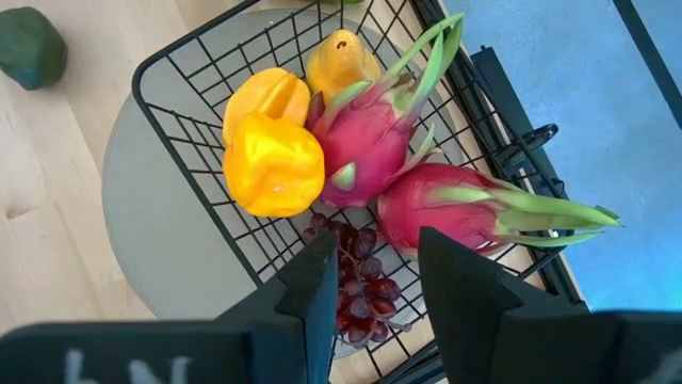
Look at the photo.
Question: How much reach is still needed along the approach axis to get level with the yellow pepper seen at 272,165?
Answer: 5.4 inches.

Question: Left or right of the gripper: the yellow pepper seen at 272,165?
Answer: Left.

